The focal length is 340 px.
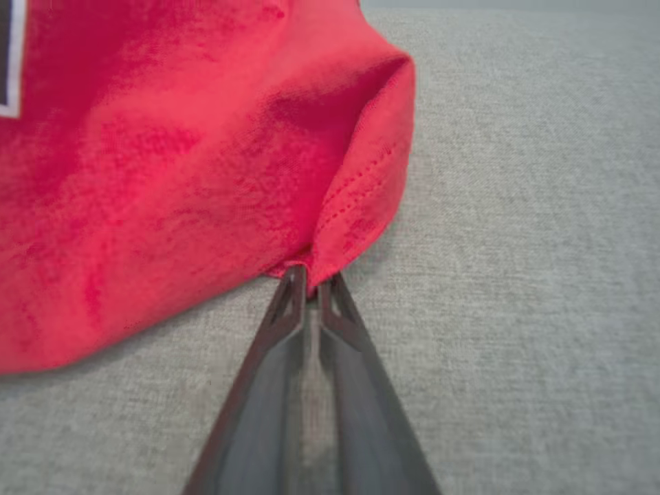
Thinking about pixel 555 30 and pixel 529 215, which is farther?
pixel 555 30

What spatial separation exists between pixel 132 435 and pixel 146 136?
8.6 centimetres

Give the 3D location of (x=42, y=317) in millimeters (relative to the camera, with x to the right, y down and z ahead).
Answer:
(-77, 19, 83)

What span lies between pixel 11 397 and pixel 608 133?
0.24 metres

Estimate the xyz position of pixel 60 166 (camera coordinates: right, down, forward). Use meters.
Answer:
(-0.078, -0.024, 0.091)

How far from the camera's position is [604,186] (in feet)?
0.44

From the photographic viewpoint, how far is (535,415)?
0.293ft

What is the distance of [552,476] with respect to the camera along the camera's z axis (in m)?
0.08

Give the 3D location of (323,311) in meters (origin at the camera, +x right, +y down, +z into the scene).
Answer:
(-0.002, 0.015, 0.082)

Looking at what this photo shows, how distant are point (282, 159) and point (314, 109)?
15 millimetres

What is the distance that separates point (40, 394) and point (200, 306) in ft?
0.16

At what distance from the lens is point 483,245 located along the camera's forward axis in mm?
116

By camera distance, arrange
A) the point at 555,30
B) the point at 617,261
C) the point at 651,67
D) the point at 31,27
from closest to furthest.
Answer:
the point at 31,27 < the point at 617,261 < the point at 651,67 < the point at 555,30

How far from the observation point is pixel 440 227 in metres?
0.12

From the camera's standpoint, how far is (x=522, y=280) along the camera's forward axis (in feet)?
0.36

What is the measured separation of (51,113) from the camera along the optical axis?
0.09 metres

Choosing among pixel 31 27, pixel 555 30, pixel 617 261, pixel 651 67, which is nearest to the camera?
pixel 31 27

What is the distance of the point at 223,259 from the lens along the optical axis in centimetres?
9.4

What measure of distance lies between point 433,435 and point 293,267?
56 mm

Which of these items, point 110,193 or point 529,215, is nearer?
point 110,193

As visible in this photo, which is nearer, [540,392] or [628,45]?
[540,392]

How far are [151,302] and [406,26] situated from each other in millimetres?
220

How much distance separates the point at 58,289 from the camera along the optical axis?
0.09 m
